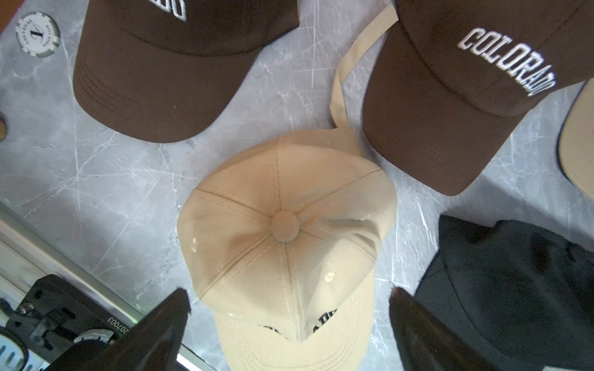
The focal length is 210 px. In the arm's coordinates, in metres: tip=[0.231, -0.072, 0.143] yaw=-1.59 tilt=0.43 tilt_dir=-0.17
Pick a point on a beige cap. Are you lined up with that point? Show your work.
Beige cap: pixel (285, 222)
Spot straight below the gripper: (288, 277)
Gap right in the image ≈ -0.002 m
Gap up in the image ≈ 0.028 m
Image right, in the arm's axes = (cos(yaw), sin(yaw)) = (cos(-1.59), sin(-1.59)) = (-0.019, -1.000)
Image up, in the arm's axes = (-sin(yaw), cos(yaw)) = (1.000, -0.019)
Move = gap right × image right + gap up × image up = -0.002 × (-0.019, -1.000) + 0.028 × (1.000, -0.019) = (0.028, 0.001) m
Goal = tip + move = (0.231, -0.072) + (0.028, 0.001) = (0.259, -0.071) m
Length of the move = √(0.028² + 0.001²) = 0.028 m
Lined up (within 0.02 m)? 0.028 ≥ 0.02, so no
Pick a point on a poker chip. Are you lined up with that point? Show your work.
Poker chip: pixel (46, 34)
Spot straight below the gripper: (288, 277)
Gap right in the image ≈ -0.235 m
Gap up in the image ≈ 0.185 m
Image right, in the arm's axes = (cos(yaw), sin(yaw)) = (cos(-1.59), sin(-1.59)) = (-0.019, -1.000)
Image up, in the arm's axes = (-sin(yaw), cos(yaw)) = (1.000, -0.019)
Move = gap right × image right + gap up × image up = -0.235 × (-0.019, -1.000) + 0.185 × (1.000, -0.019) = (0.189, 0.231) m
Goal = tip + move = (0.231, -0.072) + (0.189, 0.231) = (0.420, 0.159) m
Length of the move = √(0.189² + 0.231²) = 0.298 m
Lined up (within 0.02 m)? 0.298 ≥ 0.02, so no
